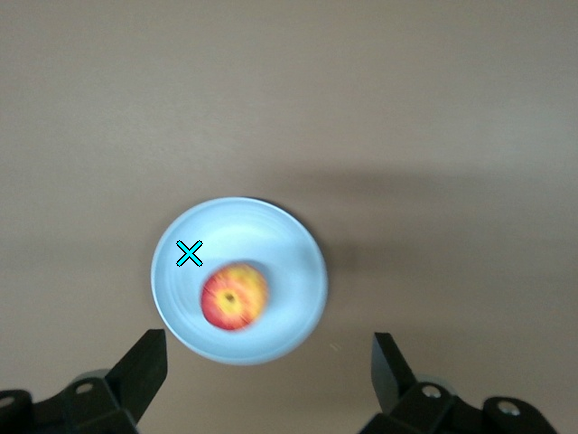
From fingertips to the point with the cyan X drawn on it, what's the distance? approximately 275 millimeters
